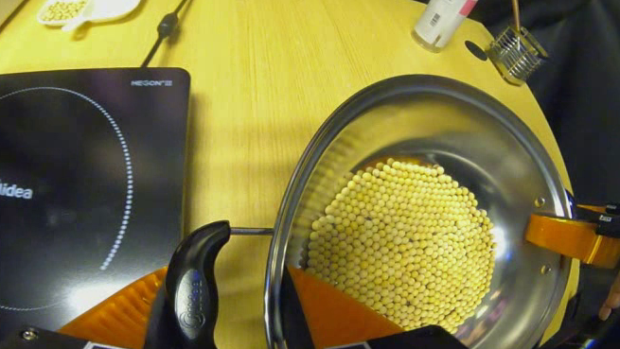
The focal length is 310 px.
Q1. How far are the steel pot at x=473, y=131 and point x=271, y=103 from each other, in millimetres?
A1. Roughly 187 millimetres

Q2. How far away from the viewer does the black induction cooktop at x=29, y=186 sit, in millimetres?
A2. Roughly 136 millimetres

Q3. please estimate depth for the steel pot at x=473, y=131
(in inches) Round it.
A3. Roughly 9 inches

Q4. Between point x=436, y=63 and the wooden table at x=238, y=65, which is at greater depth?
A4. Point x=436, y=63

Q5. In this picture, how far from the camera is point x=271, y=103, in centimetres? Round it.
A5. Roughly 28 centimetres

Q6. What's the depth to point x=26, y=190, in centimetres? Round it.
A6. Roughly 13 centimetres

